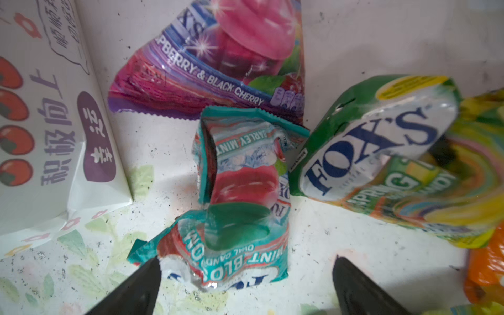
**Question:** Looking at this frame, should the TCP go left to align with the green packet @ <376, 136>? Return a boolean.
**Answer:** False

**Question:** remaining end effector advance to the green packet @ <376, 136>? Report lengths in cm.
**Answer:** Something like 2.2 centimeters.

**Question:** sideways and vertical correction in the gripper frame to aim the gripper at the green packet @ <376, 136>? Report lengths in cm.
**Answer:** Move 6.6 centimeters to the right and 6.1 centimeters up.

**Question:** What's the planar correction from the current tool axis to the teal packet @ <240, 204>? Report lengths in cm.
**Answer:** To center the teal packet @ <240, 204> on the tool axis, the gripper moves 0.2 centimeters to the left and 2.5 centimeters up.

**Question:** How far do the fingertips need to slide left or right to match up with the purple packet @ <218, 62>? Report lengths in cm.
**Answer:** About 1.3 centimeters to the left.

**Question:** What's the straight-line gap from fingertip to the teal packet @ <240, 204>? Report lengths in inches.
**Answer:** roughly 1.2 inches

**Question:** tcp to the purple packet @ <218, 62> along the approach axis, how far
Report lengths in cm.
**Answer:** Roughly 4.2 centimeters ahead of the tips.

